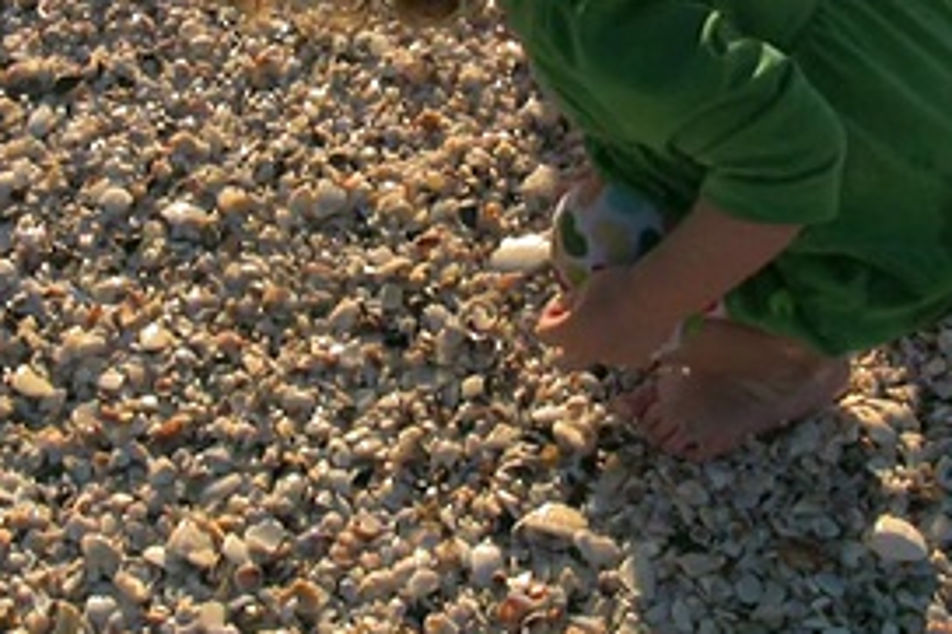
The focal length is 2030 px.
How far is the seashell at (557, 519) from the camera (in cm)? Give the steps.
Opposite edges: (519, 520), (589, 532)
Real size: about 8.6 cm
Size in the image = sqrt((589 - 519)^2 + (532 - 520)^2) = 71 px
Distance from the camera = focal length * real size / size in the image = 2030 * 8.6 / 71 = 245.9 cm
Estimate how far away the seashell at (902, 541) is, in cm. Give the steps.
Opposite edges: (866, 543), (928, 543)
Real size: about 7.3 cm
Size in the image = 928 - 866 = 62 px
Distance from the camera = focal length * real size / size in the image = 2030 * 7.3 / 62 = 239.0 cm
